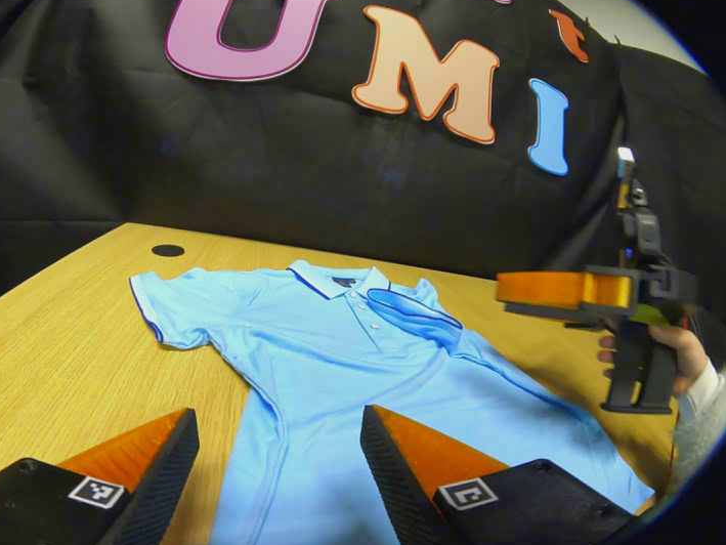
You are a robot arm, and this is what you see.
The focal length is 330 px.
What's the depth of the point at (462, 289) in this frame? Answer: 61.2 centimetres
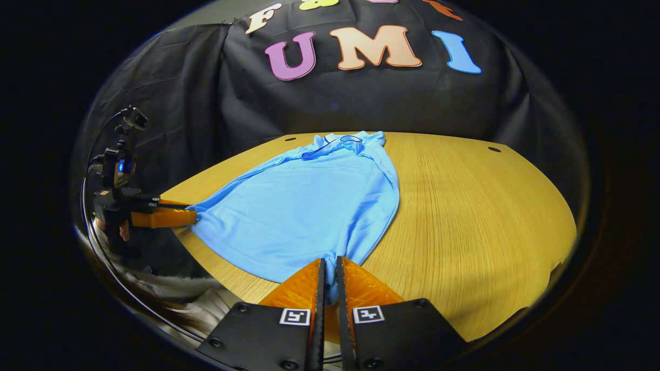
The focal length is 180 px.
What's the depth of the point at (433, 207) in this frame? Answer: 21.2 centimetres
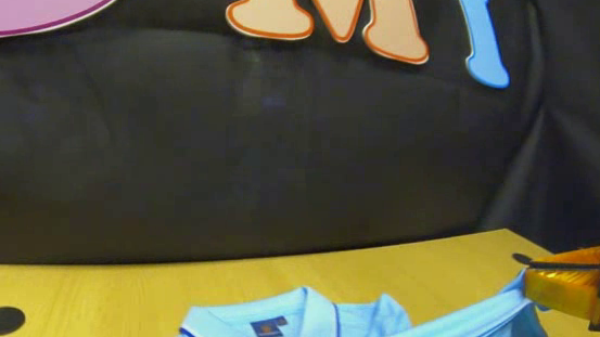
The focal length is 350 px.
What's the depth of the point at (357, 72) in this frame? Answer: 46.3 centimetres
